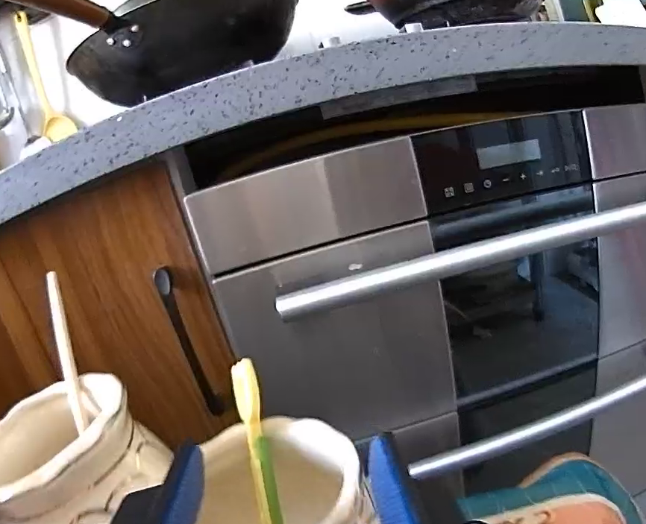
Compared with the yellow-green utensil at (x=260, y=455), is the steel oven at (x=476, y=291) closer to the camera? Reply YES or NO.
NO

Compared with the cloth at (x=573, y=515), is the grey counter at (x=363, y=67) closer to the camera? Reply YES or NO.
NO

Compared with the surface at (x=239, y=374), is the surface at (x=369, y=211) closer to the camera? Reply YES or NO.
NO

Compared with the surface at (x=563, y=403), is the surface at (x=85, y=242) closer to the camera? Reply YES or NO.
YES

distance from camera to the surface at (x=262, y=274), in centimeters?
39.7 centimetres

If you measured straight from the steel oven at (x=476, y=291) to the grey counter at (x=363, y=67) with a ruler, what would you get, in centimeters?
23.0 centimetres

